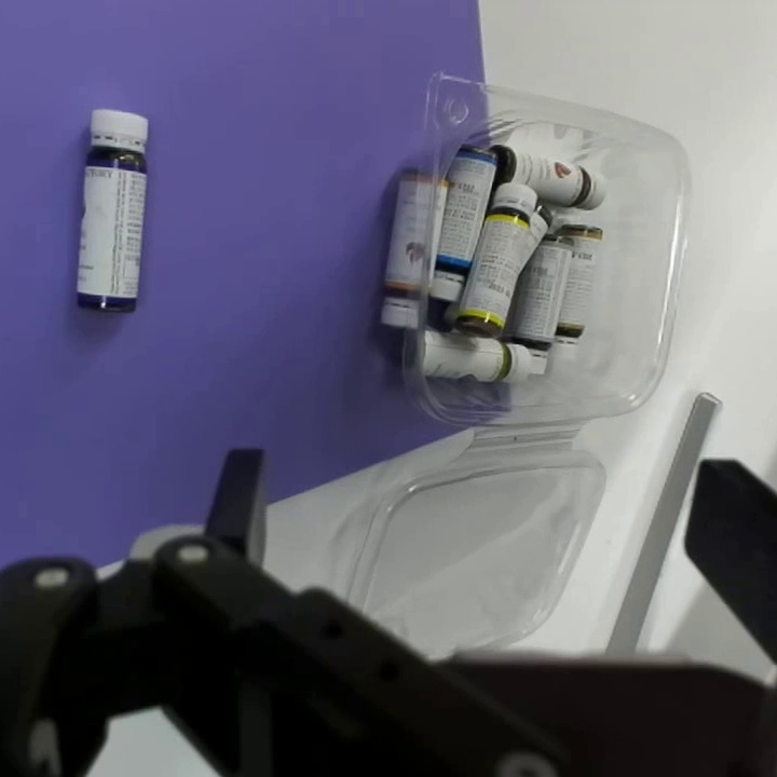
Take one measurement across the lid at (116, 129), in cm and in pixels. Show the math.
Actual size ≈ 2.2 cm
Endpoints: (91, 125), (147, 134)
Size in the image = sqrt((147 - 91)^2 + (134 - 125)^2) = 57 px
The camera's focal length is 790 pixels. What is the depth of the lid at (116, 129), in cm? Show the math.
Depth = focal length * actual size / size in the image = 790 * 2.2 / 57 = 30.5 cm
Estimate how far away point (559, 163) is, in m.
0.430
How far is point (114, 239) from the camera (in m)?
0.313
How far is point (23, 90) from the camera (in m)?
0.307
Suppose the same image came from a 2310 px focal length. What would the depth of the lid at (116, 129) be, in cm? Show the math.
Depth = focal length * actual size / size in the image = 2310 * 2.2 / 57 = 89.2 cm
